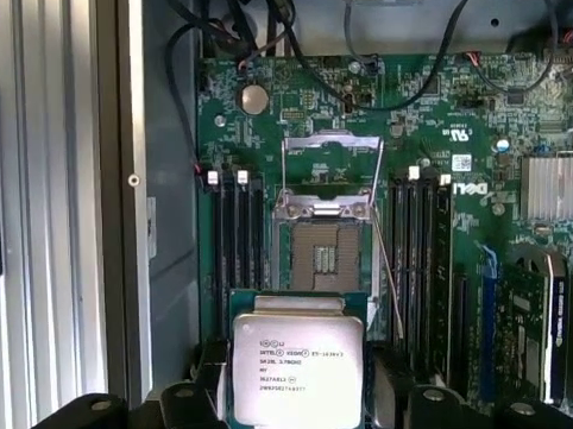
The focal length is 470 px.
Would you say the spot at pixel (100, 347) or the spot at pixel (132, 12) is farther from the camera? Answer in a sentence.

From the camera's viewpoint, the farther of the spot at pixel (100, 347) and the spot at pixel (132, 12) is the spot at pixel (100, 347).

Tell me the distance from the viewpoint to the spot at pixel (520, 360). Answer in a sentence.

The camera is separated from the spot at pixel (520, 360) by 29.2 centimetres.

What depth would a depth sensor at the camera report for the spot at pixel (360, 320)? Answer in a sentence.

The distance from the camera to the spot at pixel (360, 320) is 14.3 centimetres.

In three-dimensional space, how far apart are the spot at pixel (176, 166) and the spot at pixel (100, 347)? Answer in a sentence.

Taking depth into account, the spot at pixel (176, 166) and the spot at pixel (100, 347) are 18.3 centimetres apart.

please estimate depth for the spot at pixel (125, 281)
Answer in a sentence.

The distance from the camera to the spot at pixel (125, 281) is 18.5 centimetres.

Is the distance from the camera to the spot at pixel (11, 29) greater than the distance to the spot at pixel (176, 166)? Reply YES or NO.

YES

